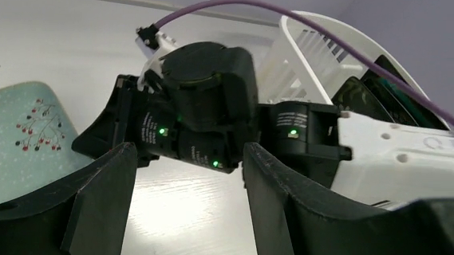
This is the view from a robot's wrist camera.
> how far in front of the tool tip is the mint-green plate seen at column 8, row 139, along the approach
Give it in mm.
143 millimetres
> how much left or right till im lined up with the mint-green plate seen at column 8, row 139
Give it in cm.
23.9 centimetres left
